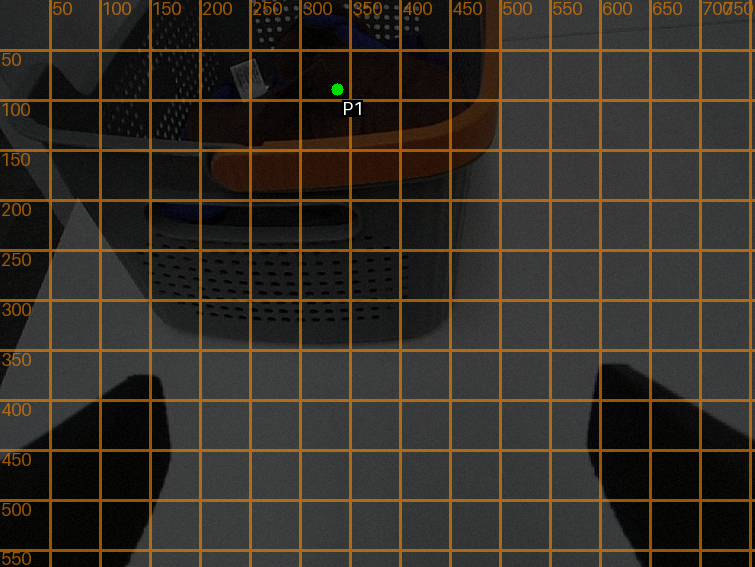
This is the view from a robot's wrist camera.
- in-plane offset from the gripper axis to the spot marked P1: Left: 0.024 m and up: 0.034 m.
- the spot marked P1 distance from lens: 0.454 m.
